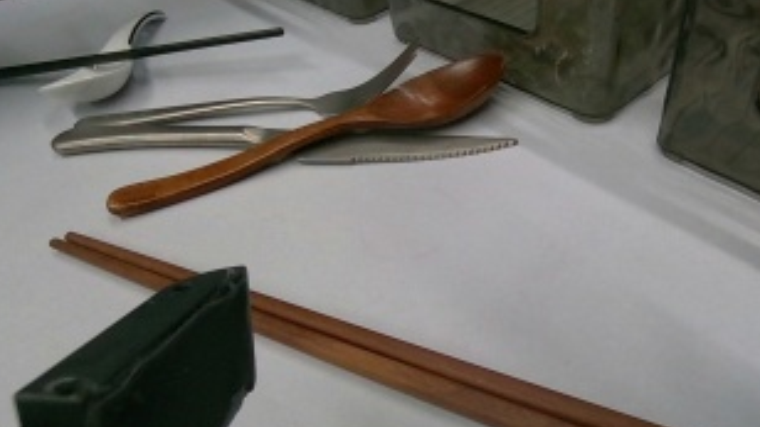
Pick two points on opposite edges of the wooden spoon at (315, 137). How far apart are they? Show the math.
Actual span: about 18.0 cm
Opposite edges: (108, 207), (501, 76)
Span in pixels = sqrt((501 - 108)^2 + (207 - 76)^2) = 414 px
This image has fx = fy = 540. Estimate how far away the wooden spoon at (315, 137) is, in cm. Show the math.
Distance from the camera = focal length * actual span / span in pixels = 540 * 18.0 / 414 = 23.5 cm
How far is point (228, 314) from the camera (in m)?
0.08
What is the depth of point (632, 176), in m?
0.21
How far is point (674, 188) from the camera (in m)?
0.20
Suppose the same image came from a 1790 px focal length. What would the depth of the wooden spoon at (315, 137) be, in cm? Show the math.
Distance from the camera = focal length * actual span / span in pixels = 1790 * 18.0 / 414 = 77.8 cm
